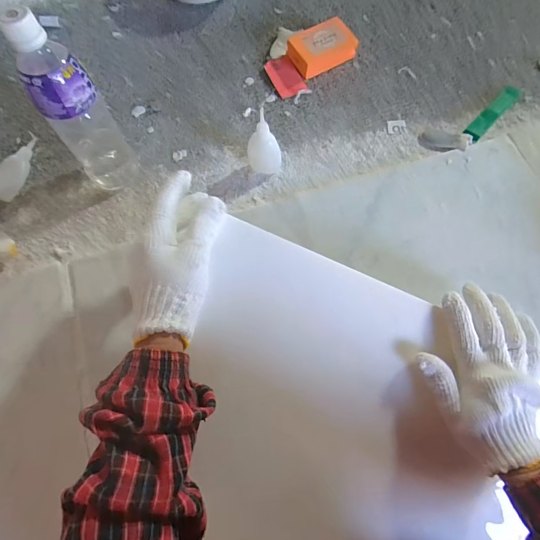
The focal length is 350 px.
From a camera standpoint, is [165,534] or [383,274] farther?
[383,274]

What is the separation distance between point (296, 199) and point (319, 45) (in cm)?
25.7

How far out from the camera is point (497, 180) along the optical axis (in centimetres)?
46.6

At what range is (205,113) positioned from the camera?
20.55 inches

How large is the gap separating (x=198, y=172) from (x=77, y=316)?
0.239 m

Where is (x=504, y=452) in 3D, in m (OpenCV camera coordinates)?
(0.212, 0.165, 0.316)

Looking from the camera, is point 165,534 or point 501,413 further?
point 501,413

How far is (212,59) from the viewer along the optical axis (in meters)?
0.555

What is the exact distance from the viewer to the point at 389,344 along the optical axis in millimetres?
350

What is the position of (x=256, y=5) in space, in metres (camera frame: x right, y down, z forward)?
(-0.023, -0.449, 0.594)

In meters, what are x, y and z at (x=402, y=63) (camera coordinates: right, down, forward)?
(0.209, -0.325, 0.552)

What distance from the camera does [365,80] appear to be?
1.773 ft

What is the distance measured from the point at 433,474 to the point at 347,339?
16.6cm

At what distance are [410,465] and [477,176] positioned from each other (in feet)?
1.210

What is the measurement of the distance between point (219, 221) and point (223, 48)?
0.403 meters

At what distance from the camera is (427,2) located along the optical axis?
0.603 meters

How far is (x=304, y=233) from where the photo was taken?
0.439 meters

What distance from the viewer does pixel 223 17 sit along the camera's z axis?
0.585 metres

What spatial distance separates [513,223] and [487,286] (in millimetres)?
94

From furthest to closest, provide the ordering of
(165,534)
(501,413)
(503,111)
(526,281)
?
(503,111), (526,281), (501,413), (165,534)

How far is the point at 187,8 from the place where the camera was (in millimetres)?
587

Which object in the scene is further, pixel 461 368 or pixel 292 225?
pixel 292 225

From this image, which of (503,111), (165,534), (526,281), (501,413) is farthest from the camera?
(503,111)
